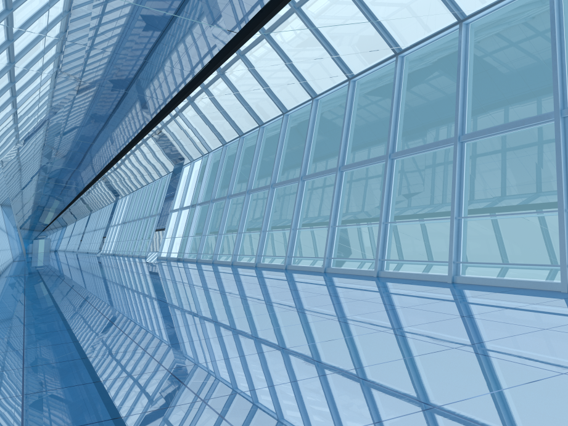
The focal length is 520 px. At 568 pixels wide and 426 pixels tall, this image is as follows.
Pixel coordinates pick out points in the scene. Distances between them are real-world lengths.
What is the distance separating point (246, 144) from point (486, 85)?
26652 mm

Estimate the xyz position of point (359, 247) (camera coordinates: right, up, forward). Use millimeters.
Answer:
(5485, -2293, 40472)

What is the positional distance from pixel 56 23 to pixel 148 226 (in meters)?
26.2

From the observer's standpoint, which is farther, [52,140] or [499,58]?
[499,58]

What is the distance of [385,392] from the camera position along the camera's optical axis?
11.8ft

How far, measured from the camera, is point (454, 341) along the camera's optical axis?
4794mm

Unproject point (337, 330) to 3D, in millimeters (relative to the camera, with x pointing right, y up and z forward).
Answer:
(515, -1075, 5633)

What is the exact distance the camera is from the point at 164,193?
3102cm

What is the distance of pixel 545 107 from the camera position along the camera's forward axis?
5247 cm

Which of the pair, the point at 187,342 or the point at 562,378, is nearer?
the point at 562,378

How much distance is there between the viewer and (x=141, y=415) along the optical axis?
352 centimetres

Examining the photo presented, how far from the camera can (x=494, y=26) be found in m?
51.8

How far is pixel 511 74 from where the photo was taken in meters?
51.9

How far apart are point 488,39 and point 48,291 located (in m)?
50.6

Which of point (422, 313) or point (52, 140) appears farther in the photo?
point (52, 140)

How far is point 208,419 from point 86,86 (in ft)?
26.7

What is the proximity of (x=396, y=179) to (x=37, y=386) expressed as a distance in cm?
4155

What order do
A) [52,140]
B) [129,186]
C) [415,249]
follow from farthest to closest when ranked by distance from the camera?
1. [415,249]
2. [129,186]
3. [52,140]

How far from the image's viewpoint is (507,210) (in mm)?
50102

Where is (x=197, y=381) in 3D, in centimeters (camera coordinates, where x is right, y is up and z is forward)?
(-61, -112, 417)

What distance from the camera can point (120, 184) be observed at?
96.3 ft

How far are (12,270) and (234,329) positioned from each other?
699 inches

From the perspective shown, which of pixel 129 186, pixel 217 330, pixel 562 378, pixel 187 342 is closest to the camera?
pixel 562 378
